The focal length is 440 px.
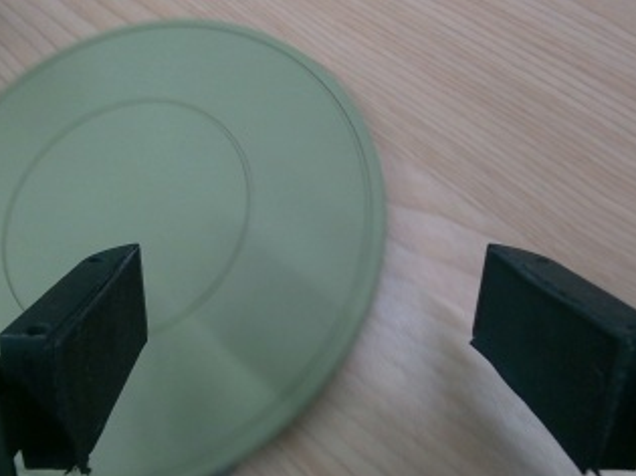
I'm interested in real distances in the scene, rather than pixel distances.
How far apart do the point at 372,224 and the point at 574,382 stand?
7.6cm

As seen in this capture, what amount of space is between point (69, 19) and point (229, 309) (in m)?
0.159

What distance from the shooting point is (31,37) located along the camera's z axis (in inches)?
7.30

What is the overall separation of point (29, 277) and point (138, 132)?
0.197 ft

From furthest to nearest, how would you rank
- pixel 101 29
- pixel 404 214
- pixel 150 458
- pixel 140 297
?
pixel 101 29, pixel 404 214, pixel 150 458, pixel 140 297

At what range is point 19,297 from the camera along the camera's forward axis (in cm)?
12.8

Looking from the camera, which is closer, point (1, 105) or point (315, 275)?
point (315, 275)

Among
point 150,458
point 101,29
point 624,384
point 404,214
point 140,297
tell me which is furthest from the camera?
point 101,29

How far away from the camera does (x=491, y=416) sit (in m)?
0.120

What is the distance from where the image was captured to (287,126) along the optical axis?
14.9 centimetres

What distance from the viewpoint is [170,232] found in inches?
5.30

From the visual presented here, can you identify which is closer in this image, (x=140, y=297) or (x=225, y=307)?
(x=140, y=297)

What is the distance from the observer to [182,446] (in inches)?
4.54

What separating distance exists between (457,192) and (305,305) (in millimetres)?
60

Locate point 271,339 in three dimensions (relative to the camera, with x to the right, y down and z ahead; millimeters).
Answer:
(-14, 29, 125)

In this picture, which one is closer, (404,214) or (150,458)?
(150,458)

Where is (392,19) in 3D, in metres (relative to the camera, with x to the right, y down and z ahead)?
(0.028, -0.083, 0.169)

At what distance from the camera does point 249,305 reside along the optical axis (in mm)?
128

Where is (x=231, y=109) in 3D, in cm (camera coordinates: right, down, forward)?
(-3.1, -4.5, 15.1)

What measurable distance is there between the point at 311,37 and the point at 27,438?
15.9cm

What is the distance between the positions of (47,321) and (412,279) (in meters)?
0.100

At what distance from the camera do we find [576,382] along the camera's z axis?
7.2 cm

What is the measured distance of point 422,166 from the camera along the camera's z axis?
5.77 inches
